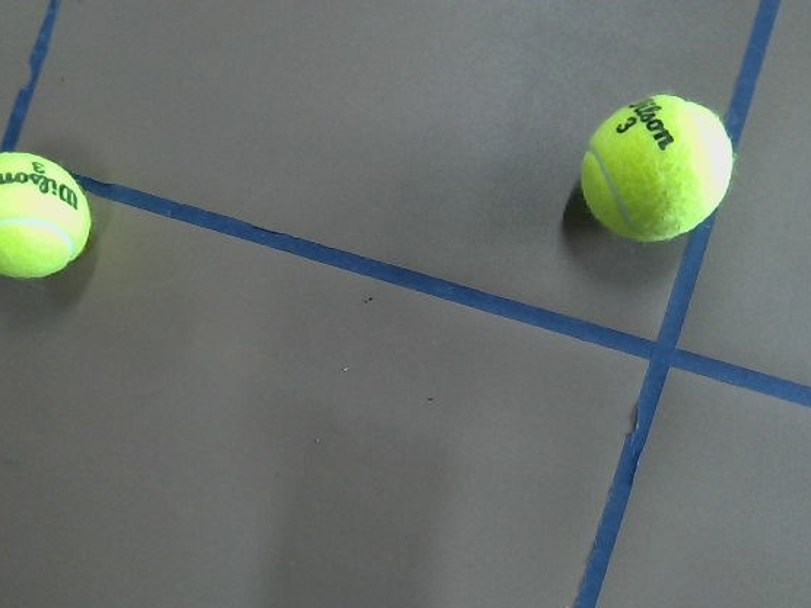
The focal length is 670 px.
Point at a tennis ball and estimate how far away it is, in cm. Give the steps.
Position in the image: (657, 166)
Endpoints: (634, 237), (680, 98)
Apparent span = sqrt((680 - 634)^2 + (237 - 98)^2) = 146 px
Actual span ≈ 6.6 cm
Depth = focal length * actual span / apparent span = 670 * 6.6 / 146 = 30.3 cm
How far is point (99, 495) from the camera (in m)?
0.392
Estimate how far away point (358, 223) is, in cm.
38.3
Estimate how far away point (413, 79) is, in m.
0.384
